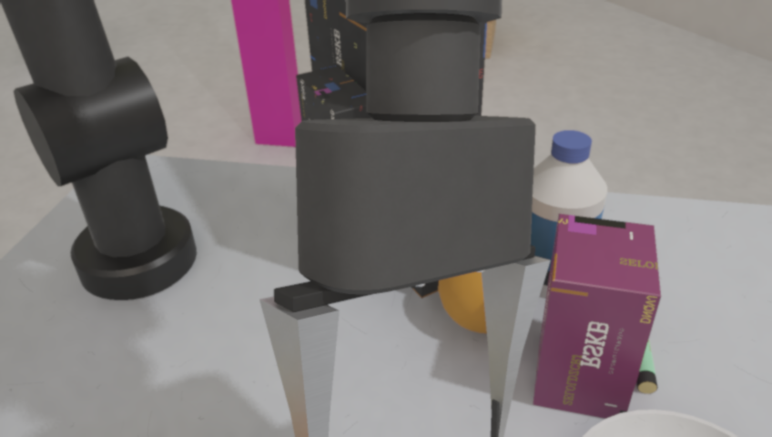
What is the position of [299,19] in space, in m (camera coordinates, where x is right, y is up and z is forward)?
(-0.487, 1.114, 3.707)

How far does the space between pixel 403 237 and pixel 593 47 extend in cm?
328.5

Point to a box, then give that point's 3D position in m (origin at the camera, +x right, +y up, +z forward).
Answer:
(596,315), at (0.134, -0.062, 0.420)

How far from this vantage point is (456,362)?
52.1 centimetres

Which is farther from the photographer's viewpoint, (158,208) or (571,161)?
(158,208)

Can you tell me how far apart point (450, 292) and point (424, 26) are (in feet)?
0.987

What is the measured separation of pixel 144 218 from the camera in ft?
1.894

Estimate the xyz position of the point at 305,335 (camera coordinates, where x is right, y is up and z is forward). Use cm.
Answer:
(-2.9, -4.3, 24.1)

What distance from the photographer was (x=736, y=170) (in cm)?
233.0

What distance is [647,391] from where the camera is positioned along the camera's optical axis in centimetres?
48.8

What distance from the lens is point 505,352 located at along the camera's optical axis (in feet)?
1.071

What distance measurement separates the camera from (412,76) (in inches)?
9.89

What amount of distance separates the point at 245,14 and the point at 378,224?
219.9 centimetres

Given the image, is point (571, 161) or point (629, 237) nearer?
point (629, 237)

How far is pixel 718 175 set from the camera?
231.0cm

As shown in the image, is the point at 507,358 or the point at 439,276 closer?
the point at 439,276

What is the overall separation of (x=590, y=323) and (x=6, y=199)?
7.873 ft

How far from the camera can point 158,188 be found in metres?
0.736
